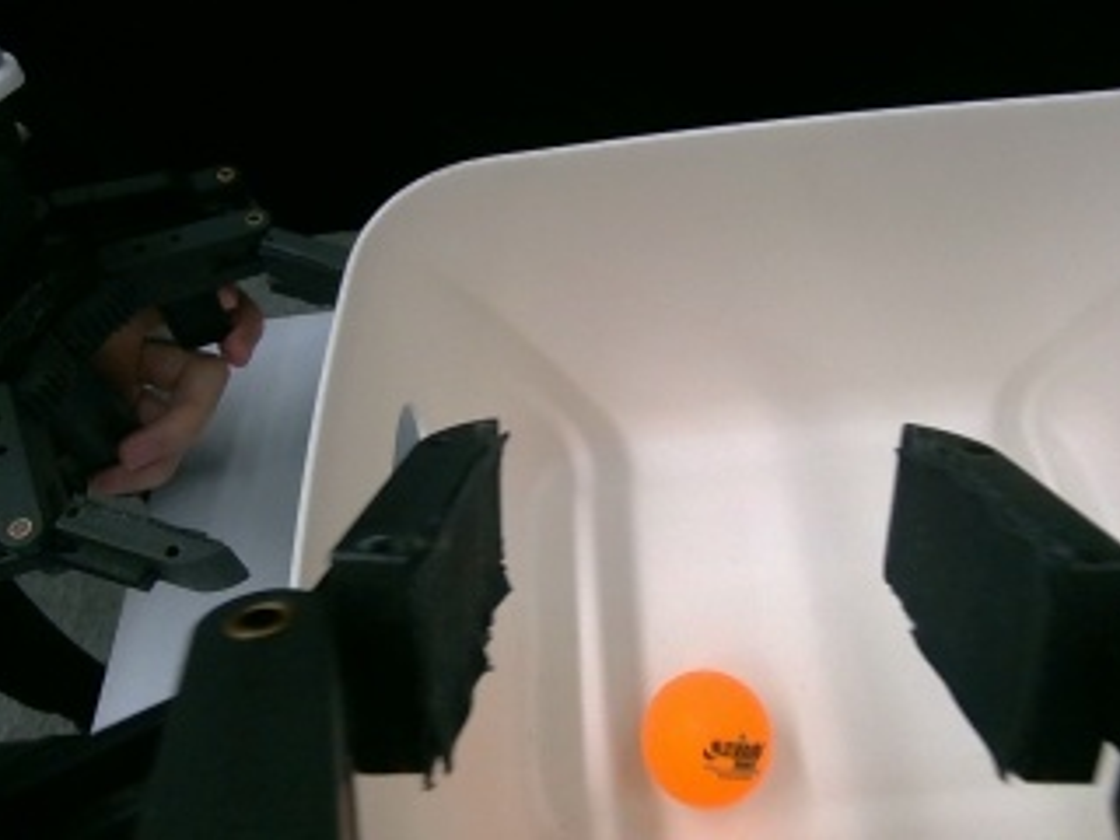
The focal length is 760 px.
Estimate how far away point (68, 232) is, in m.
0.23
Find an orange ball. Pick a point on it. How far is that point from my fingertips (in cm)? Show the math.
Where the fingertips would meet: pixel (682, 464), depth ≈ 11.2 cm
Orange ball: pixel (708, 736), depth ≈ 23.7 cm
Ahead = object depth − fingertip depth = 23.7 − 11.2 = 12.5 cm
Right of the fingertips ≈ 1.8 cm
Down from the fingertips ≈ 9.3 cm
Distance = √(ahead² + right² + down²) = √(12.5² + 1.8² + 9.3²) = 15.7 cm
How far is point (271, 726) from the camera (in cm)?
5.5
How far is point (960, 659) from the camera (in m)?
0.09
